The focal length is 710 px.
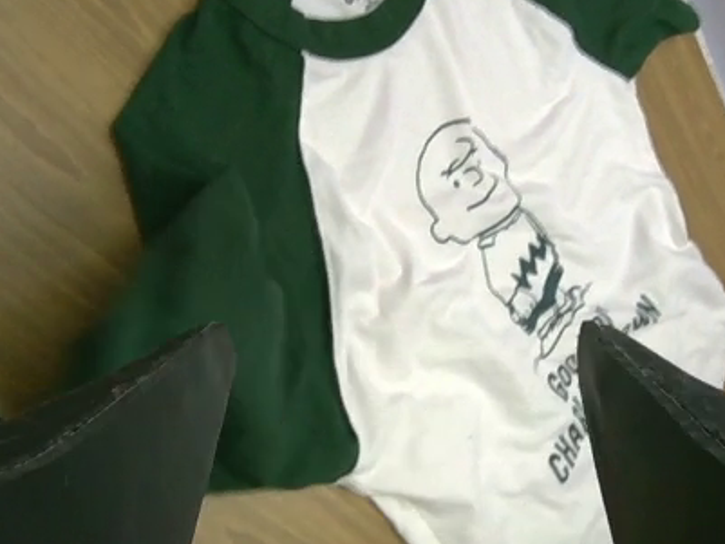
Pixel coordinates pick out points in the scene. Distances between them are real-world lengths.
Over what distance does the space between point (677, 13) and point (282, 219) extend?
51.6 centimetres

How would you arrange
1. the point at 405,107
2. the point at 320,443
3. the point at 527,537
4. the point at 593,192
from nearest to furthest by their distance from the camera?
the point at 527,537, the point at 320,443, the point at 405,107, the point at 593,192

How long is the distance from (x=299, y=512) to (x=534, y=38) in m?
0.517

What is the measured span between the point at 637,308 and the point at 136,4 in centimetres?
49.2

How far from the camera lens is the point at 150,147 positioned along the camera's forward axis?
14.25 inches

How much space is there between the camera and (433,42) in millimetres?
486

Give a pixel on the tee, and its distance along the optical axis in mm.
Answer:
(481, 253), 510 mm

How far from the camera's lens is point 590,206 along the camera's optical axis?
23.63 inches

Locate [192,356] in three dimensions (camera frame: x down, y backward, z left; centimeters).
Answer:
(1.5, -12.7, 2.9)

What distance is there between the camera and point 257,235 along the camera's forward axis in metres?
0.391

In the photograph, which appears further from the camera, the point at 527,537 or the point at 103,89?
the point at 103,89

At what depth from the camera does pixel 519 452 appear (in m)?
0.081

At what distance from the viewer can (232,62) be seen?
1.277ft

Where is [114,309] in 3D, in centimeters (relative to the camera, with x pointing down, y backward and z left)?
(1.7, -33.9, 11.4)

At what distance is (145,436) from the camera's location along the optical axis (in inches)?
4.05

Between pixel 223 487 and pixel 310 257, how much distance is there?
345 mm

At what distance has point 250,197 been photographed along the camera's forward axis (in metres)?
0.390

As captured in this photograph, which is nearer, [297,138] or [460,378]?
[297,138]
